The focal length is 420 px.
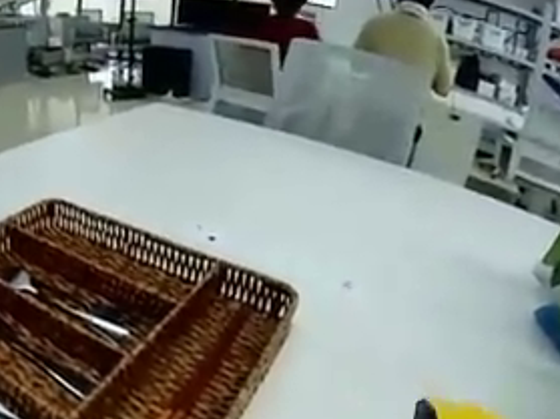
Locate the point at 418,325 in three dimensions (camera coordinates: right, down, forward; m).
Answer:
(0.191, 0.149, 0.531)

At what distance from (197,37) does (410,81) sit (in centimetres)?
357.7

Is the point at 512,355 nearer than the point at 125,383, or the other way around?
the point at 125,383

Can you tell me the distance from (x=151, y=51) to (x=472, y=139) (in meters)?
3.423

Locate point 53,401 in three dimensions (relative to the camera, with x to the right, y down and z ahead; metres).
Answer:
(-0.183, 0.167, 0.294)

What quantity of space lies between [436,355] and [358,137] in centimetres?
79.8

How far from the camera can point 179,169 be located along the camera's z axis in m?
0.829

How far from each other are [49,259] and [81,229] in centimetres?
8.4

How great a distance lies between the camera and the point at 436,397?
0.416 m

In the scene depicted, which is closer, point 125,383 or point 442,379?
point 125,383

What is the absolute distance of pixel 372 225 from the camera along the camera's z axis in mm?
783

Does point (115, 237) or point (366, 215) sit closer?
point (115, 237)

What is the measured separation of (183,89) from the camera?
4394 millimetres

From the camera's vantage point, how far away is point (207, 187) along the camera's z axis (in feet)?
2.544

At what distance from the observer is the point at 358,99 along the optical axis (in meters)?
1.184

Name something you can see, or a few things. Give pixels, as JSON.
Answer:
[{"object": "tray", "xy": [233, 391]}]

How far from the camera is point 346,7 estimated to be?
488.2 cm

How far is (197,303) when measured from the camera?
0.425 meters
